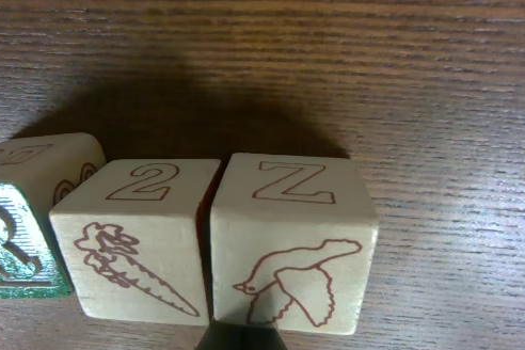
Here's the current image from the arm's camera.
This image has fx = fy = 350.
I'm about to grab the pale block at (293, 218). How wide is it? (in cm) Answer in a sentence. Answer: To fit around the pale block at (293, 218), the fingers should spread 3.0 cm.
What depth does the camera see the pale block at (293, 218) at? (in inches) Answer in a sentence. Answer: The estimated depth of the pale block at (293, 218) from the camera is 2.5 in.
